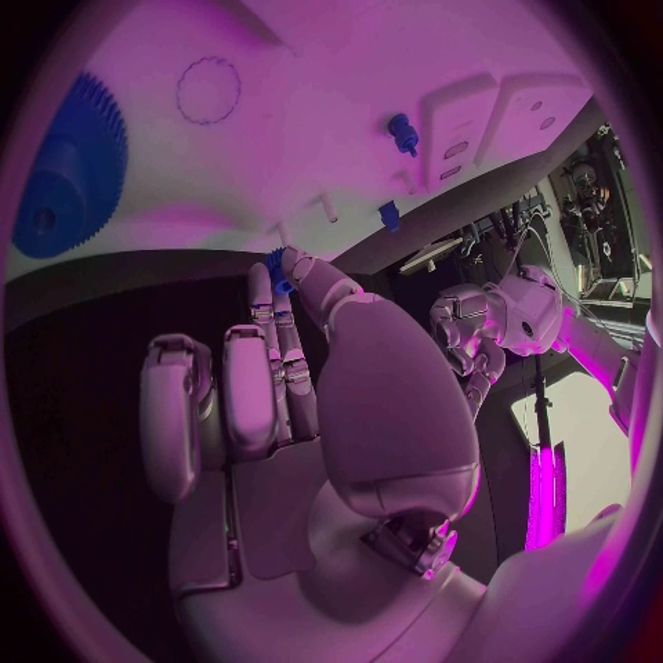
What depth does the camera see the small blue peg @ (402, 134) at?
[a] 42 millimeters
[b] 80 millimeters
[b]
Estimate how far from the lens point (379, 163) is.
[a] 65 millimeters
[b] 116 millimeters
[b]
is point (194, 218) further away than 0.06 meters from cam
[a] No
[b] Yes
[b]
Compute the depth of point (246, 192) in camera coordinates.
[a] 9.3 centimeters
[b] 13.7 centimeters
[a]
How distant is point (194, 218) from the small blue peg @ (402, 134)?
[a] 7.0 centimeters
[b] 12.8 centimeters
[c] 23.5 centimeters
[b]
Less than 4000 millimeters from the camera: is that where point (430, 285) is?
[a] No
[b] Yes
[b]
